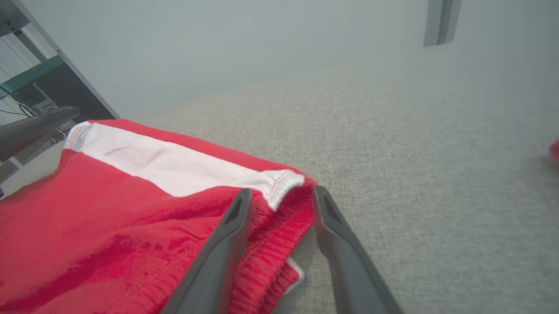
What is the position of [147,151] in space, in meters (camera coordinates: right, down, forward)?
(-0.115, -0.004, 0.187)

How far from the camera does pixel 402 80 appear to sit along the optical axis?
19.8 centimetres

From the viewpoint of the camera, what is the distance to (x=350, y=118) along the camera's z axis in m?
0.173

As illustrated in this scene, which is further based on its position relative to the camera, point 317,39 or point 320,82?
point 317,39

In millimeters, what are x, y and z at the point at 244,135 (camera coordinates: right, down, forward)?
(-32, -19, 203)

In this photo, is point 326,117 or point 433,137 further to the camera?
point 326,117

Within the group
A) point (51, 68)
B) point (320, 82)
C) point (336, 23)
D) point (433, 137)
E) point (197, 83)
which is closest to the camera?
point (433, 137)

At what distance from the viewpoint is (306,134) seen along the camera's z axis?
0.174 m

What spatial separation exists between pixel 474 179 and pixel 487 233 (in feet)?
0.097

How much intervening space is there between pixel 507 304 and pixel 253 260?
0.316ft

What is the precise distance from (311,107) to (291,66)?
375 millimetres

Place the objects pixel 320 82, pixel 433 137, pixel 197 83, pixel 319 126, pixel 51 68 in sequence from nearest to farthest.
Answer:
pixel 433 137 < pixel 319 126 < pixel 320 82 < pixel 197 83 < pixel 51 68

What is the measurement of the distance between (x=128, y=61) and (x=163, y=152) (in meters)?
0.569

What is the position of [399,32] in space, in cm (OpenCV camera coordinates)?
(25.9, -26.5, 45.2)

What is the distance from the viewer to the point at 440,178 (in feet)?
0.368

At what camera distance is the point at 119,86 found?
25.04 inches

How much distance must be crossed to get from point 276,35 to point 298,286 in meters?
0.520

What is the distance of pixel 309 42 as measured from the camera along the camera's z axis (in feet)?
1.615

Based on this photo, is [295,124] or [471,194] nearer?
[471,194]

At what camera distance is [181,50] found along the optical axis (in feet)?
1.777

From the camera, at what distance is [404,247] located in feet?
0.312

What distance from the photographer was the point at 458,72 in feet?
0.594

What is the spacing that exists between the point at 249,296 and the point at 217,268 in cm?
3.1
